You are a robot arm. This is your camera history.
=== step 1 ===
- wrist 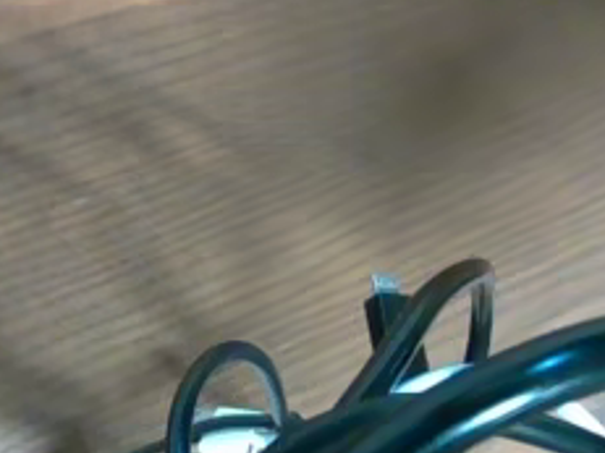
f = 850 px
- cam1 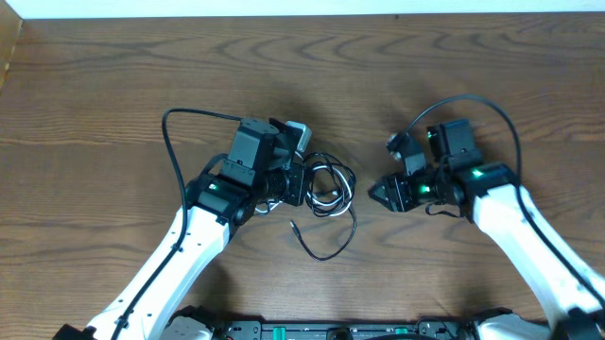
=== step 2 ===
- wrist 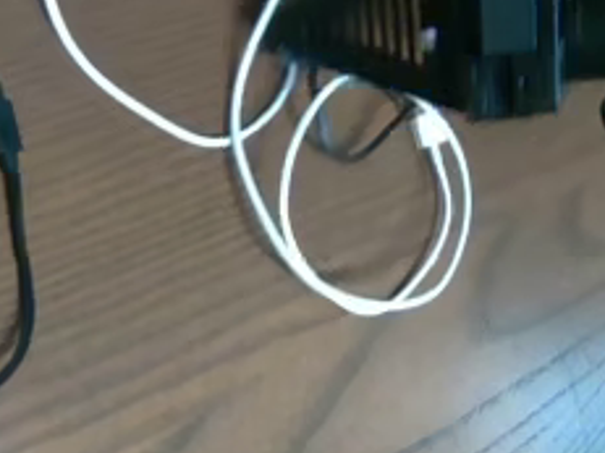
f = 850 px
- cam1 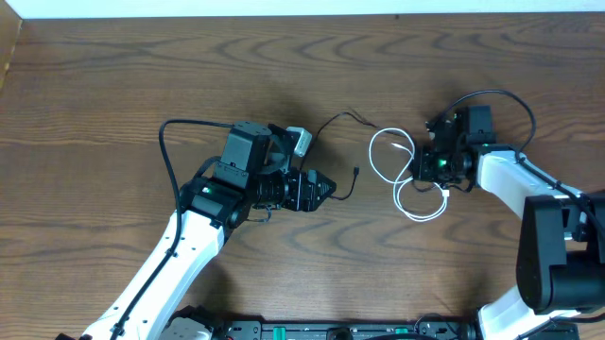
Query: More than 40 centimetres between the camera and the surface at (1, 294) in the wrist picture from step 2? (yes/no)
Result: no
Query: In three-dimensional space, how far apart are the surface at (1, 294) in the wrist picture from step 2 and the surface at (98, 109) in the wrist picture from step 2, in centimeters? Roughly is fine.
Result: ~7 centimetres
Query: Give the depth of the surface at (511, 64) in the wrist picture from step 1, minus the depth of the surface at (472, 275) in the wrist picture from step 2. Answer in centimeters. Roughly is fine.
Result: -6 centimetres
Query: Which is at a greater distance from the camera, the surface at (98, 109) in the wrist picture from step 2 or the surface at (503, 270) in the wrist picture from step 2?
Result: the surface at (503, 270) in the wrist picture from step 2
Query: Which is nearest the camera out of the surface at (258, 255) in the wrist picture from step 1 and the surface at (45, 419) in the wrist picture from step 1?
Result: the surface at (45, 419) in the wrist picture from step 1
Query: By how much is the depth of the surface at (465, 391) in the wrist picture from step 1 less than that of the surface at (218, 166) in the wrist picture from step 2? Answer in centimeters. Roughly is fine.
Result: 23 centimetres
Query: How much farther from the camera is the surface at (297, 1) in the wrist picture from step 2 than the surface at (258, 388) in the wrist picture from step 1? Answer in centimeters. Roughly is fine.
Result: 6 centimetres
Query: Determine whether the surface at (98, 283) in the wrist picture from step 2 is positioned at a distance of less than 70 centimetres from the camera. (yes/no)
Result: yes
